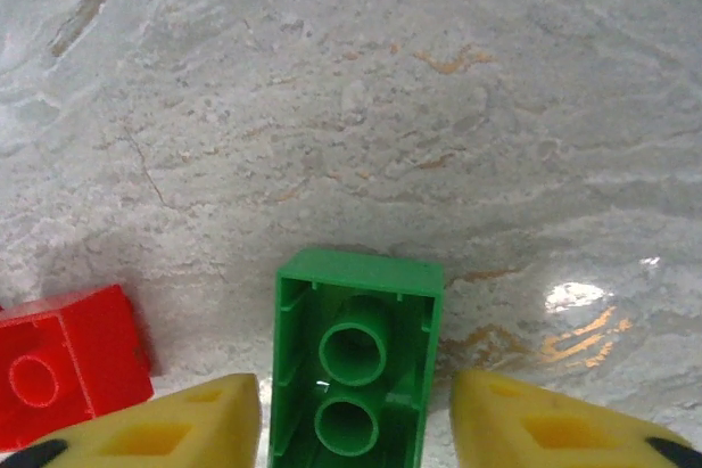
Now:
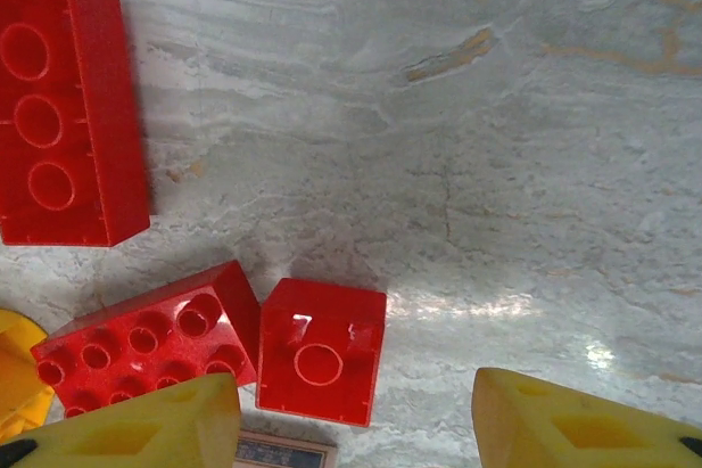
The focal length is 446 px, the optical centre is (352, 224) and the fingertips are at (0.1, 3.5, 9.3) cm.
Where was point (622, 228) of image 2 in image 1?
[327, 116]
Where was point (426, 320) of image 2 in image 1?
[186, 301]
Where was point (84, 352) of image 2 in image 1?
out of view
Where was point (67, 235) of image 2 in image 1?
out of view
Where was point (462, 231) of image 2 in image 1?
[172, 189]
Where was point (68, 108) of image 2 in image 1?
out of view
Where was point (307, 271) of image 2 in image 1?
[58, 289]
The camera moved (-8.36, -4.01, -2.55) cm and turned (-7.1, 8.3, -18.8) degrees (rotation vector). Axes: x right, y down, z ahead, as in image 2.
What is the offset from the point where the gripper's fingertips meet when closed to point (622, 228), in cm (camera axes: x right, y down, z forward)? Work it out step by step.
Match in image 1: (327, 116)
Lens distortion: small
Corrected for the turn = (327, 116) rotated by (7.1, -8.3, 18.8) degrees = (308, 41)
Disparity in x = 308 - 622 = -314 px
Pixels from centre = 308 - 352 = -44 px
Depth = (focal length · move right - pixels from centre · move ahead) / disparity = (446 · (-8.36) - (-44) · (-2.55)) / (-314) = (-3728.56 - 112.2) / (-314) = -3840.76 / (-314) = 12.2 cm
Right of the camera = (x - centre x) · depth / focal length = (622 - 352) · 12.2 / 446 = 7.4 cm
Down from the camera = (y - centre y) · depth / focal length = (228 - 224) · 12.2 / 446 = 0.1 cm
From the fingertips = (right, down, depth) - fingertips = (7.4, 0.1, 12.2) - (0.1, 3.5, 9.3) = (7.3, -3.4, 2.9) cm
Between the fingers? no
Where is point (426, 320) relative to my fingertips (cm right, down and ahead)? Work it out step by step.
Match in image 1: (186, 301)
Lens distortion: small
Corrected for the turn = (186, 301) rotated by (7.1, -8.3, 18.8) degrees = (102, 177)
Disparity in x = 102 - 426 = -324 px
Pixels from centre = 102 - 352 = -250 px
Depth = (focal length · move right - pixels from centre · move ahead) / disparity = (446 · (-8.36) - (-250) · (-2.55)) / (-324) = (-3728.56 - 637.5) / (-324) = -4366.06 / (-324) = 13.5 cm
Right of the camera = (x - centre x) · depth / focal length = (426 - 352) · 13.5 / 446 = 2.2 cm
Down from the camera = (y - centre y) · depth / focal length = (320 - 224) · 13.5 / 446 = 2.9 cm
From the fingertips = (right, down, depth) - fingertips = (2.2, 2.9, 13.5) - (0.1, 3.5, 9.3) = (2.1, -0.6, 4.2) cm
Between the fingers? no
